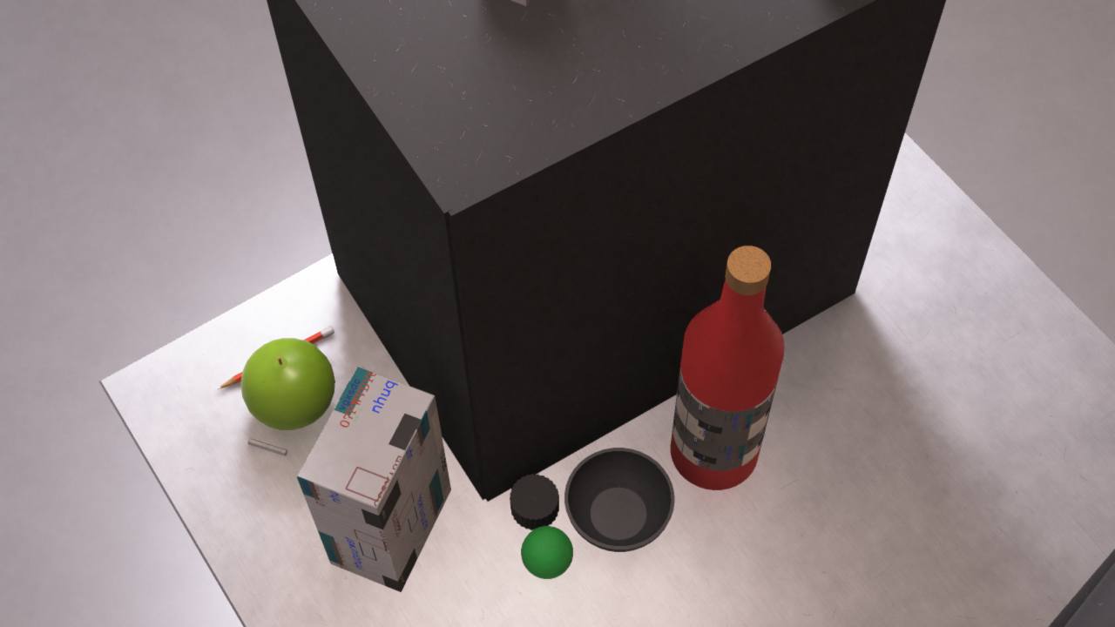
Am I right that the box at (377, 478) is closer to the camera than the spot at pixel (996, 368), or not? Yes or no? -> yes
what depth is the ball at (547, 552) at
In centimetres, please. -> 121
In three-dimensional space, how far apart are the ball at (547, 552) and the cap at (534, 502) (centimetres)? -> 6
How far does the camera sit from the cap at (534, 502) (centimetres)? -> 125
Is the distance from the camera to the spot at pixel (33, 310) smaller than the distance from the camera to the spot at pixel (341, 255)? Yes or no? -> no
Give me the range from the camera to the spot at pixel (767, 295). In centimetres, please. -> 127
